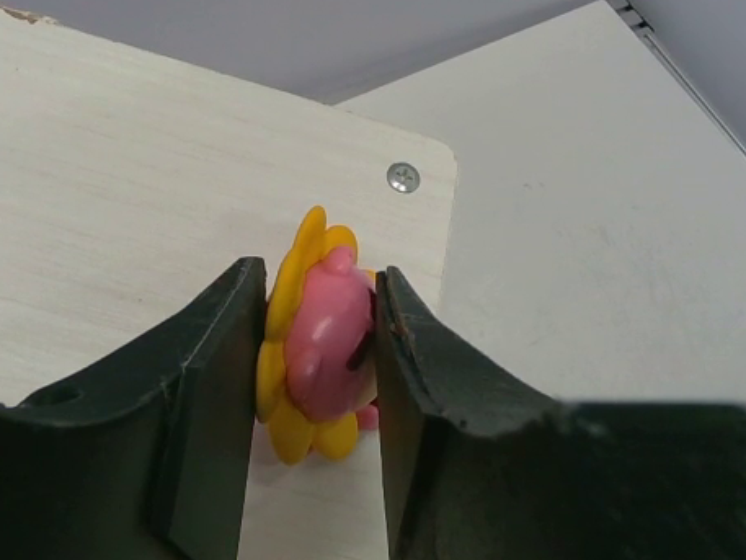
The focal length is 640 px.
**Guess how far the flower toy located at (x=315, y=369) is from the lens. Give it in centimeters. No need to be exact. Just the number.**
13

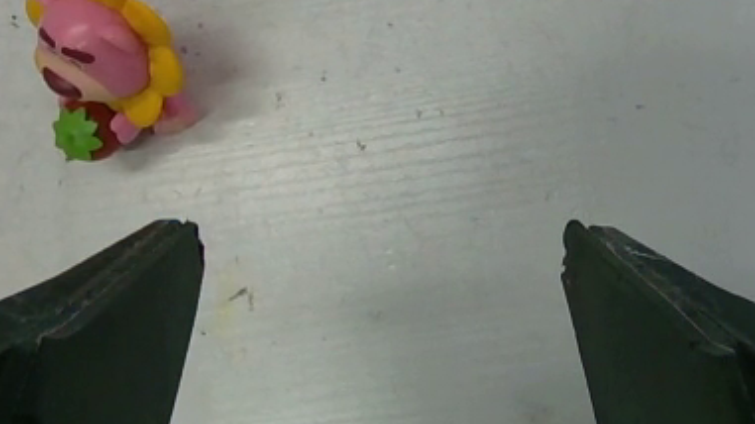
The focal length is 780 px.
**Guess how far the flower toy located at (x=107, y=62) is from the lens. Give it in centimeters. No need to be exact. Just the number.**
22

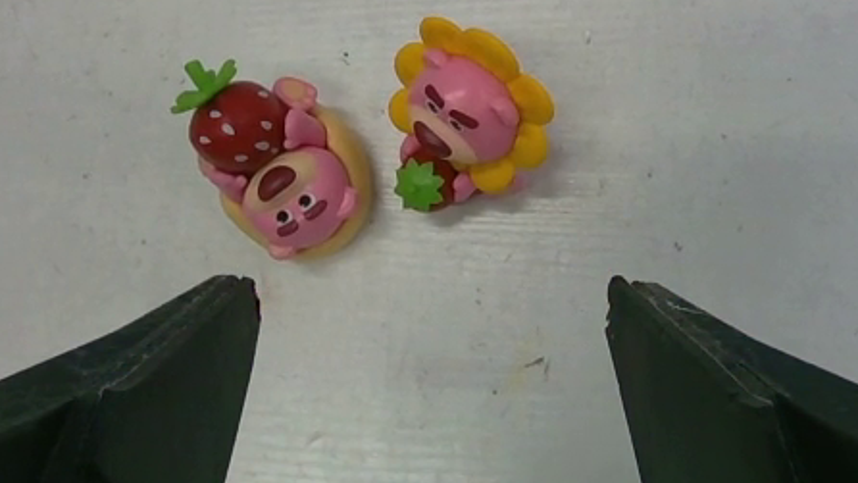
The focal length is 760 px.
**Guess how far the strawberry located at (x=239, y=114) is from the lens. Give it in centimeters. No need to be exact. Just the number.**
24

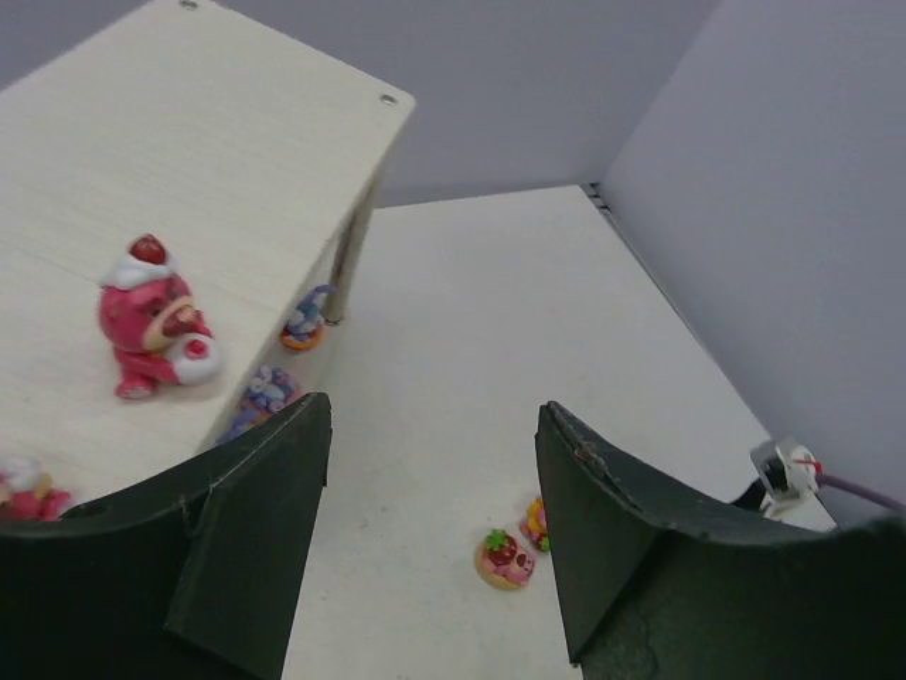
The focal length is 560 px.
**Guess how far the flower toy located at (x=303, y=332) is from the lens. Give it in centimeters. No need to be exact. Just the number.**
55

